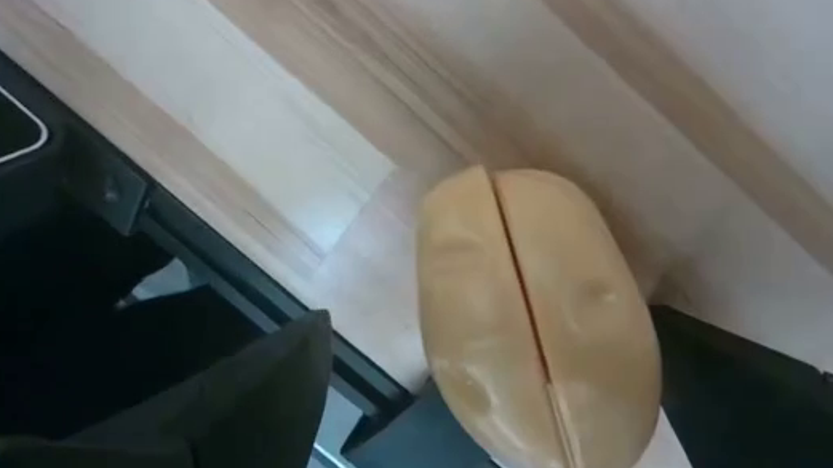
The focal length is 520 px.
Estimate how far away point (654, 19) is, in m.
0.082
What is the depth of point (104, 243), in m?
0.156
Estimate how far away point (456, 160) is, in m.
0.105
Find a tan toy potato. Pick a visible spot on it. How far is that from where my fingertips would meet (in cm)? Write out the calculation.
Where the fingertips would meet: at (492, 326), depth ≈ 10.9 cm
Tan toy potato: at (538, 328), depth ≈ 7.5 cm
Ahead = object depth − fingertip depth = 7.5 − 10.9 = -3.4 cm
Right of the fingertips ≈ 0.3 cm
Down from the fingertips ≈ -0.6 cm
Total distance = √(ahead² + right² + down²) = √((-3.4)² + 0.3² + (-0.6)²) = 3.5 cm
